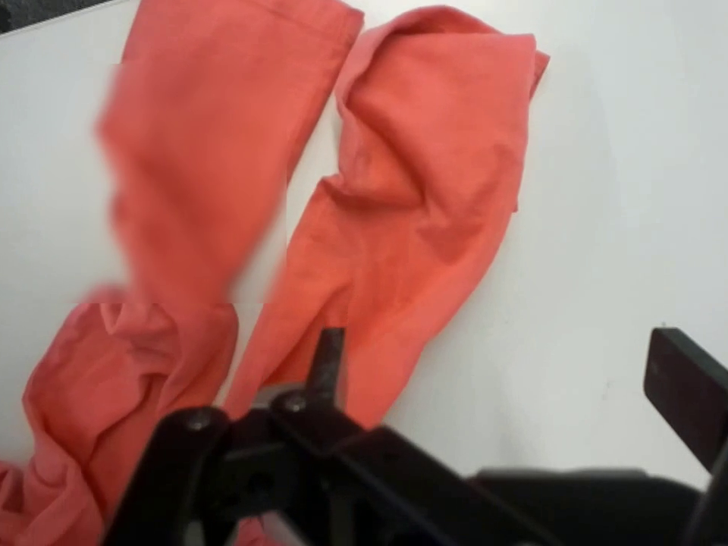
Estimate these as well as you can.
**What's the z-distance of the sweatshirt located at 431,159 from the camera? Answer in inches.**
10.6 inches

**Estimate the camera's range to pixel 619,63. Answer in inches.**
11.2 inches

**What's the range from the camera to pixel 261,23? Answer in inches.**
11.4 inches

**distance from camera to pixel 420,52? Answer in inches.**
10.8 inches

